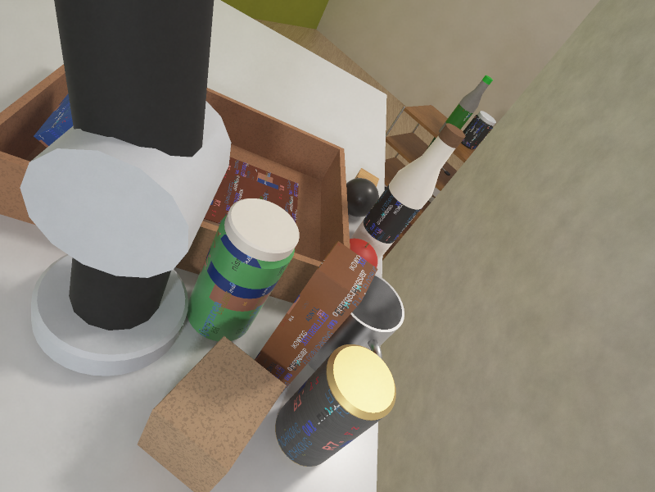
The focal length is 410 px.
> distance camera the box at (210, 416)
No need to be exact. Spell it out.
Twelve inches.
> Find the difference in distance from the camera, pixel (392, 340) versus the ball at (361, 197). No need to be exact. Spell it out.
Twenty-five inches.
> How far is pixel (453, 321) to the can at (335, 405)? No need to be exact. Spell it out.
Thirty-one inches.
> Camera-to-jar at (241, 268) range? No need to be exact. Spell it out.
Fourteen inches.
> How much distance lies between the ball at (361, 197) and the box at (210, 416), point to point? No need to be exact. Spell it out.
Seventeen inches.
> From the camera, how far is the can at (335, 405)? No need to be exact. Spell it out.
Thirteen inches.
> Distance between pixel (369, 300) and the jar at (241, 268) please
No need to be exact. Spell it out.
Seven inches.
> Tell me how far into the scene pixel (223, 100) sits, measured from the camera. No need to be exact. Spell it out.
Twenty-five inches.
